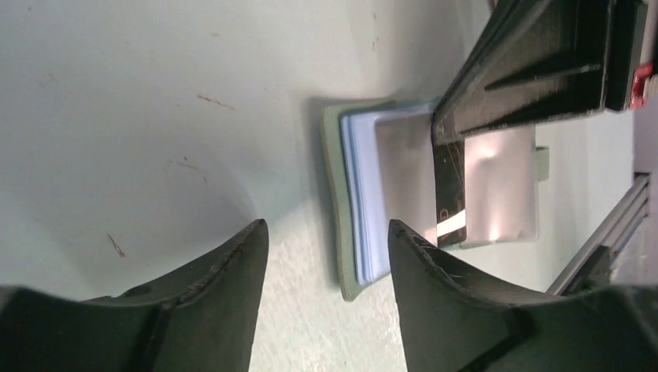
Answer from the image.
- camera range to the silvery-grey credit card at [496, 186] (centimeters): 20.7
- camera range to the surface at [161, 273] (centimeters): 13.2
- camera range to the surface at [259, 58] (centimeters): 14.6
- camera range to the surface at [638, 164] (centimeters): 55.1
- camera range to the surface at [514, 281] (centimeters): 31.2
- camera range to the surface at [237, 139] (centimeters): 14.4
